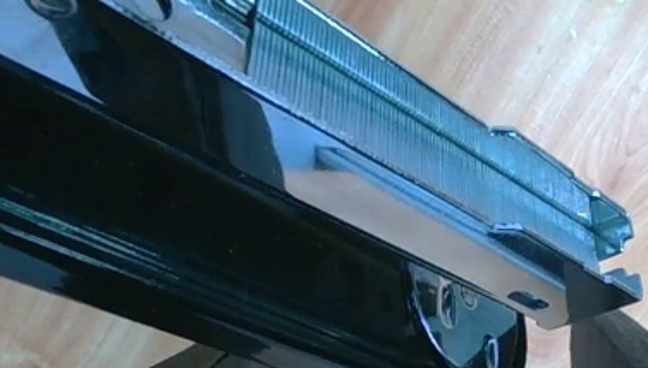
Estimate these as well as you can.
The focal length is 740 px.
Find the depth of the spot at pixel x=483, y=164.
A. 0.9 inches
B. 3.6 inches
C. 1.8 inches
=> B
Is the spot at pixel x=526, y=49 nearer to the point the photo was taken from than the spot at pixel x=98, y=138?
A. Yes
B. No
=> B
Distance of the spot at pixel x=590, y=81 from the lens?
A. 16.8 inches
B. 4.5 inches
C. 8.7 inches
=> C
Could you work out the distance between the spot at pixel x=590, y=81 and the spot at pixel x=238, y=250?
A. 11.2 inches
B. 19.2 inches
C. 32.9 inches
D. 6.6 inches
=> D
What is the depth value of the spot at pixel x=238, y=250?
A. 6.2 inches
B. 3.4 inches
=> B
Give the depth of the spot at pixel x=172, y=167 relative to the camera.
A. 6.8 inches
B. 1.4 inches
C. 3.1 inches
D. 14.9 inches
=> C
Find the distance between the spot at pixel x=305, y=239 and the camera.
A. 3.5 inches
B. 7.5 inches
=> A
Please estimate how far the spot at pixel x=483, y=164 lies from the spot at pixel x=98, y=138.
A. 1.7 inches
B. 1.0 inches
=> A
